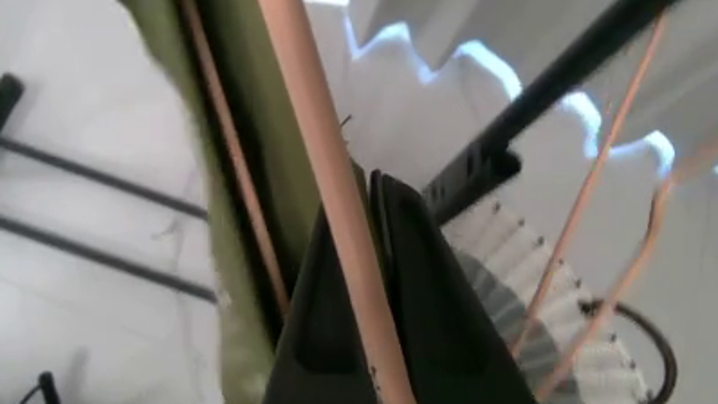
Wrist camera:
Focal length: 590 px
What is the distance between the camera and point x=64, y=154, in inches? about 43.4in
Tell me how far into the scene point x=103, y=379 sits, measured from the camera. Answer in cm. about 100.0cm
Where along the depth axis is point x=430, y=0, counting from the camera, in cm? about 118.2cm
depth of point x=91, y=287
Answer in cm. about 104.0cm
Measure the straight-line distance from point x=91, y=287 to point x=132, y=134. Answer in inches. about 12.4in
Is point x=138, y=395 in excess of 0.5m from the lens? yep
